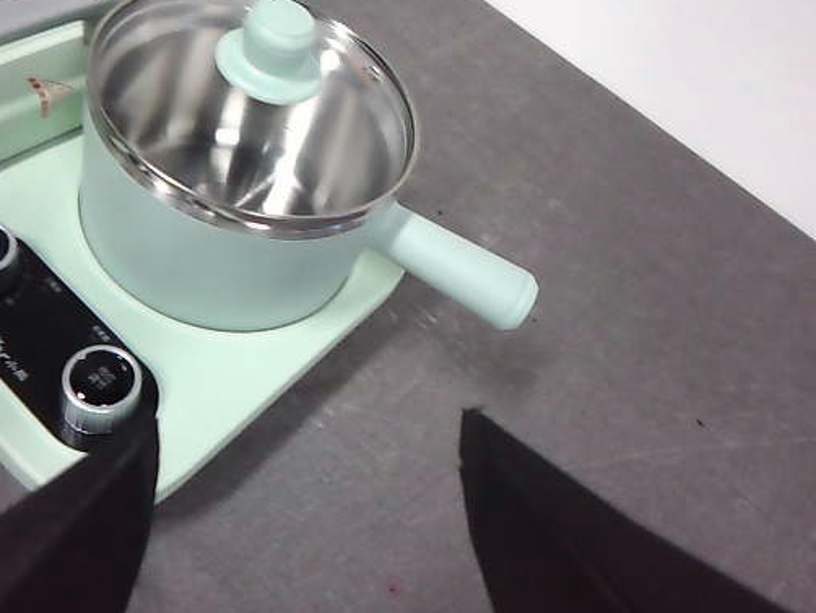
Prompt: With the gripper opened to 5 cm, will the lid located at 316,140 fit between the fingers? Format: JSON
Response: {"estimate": false}

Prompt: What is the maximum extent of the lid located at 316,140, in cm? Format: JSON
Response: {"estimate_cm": 16}

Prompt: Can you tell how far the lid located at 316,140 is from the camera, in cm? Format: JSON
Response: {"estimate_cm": 38}

